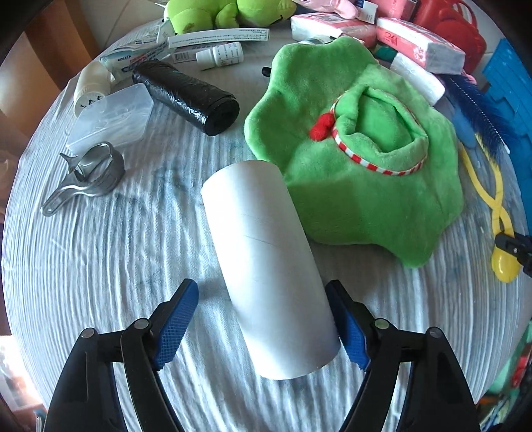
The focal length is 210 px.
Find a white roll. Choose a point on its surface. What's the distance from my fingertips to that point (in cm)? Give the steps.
Where the fingertips would meet: pixel (262, 280), depth: about 13.1 cm
White roll: pixel (274, 284), depth: about 8.1 cm
Ahead = object depth - fingertip depth = 8.1 - 13.1 = -5.0 cm
Right of the fingertips: about 0.5 cm
Down from the fingertips: about -1.2 cm
Distance = sqrt(ahead^2 + right^2 + down^2) = sqrt((-5.0)^2 + 0.5^2 + (-1.2)^2) = 5.2 cm
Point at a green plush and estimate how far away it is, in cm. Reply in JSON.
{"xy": [346, 203], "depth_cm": 12.0}
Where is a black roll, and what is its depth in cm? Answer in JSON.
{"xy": [211, 108], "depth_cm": 12.7}
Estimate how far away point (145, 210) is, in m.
0.131
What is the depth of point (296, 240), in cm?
9.0
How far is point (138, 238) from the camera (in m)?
0.126
